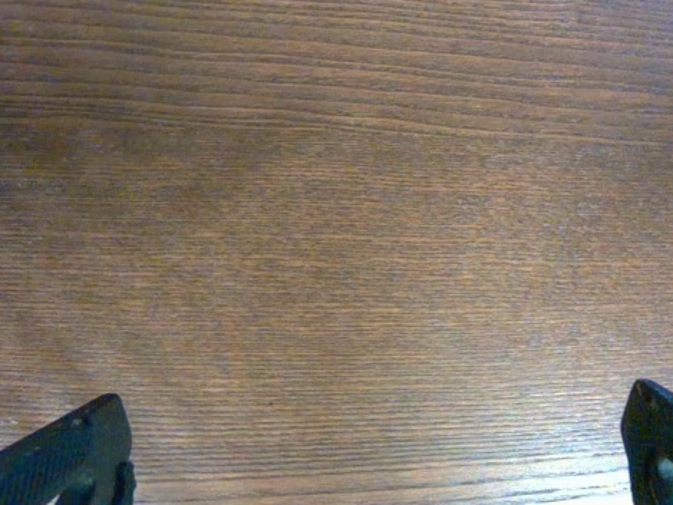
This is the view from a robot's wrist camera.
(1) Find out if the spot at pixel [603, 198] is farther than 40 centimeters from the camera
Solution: No
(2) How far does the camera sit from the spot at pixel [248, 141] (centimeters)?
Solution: 19.6 centimeters
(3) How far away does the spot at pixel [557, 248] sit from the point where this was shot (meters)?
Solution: 0.195 meters
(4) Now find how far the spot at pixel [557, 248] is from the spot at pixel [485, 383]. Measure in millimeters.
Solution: 66 millimeters
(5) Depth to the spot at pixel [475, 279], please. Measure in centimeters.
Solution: 19.4 centimeters
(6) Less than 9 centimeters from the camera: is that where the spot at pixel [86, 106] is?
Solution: No
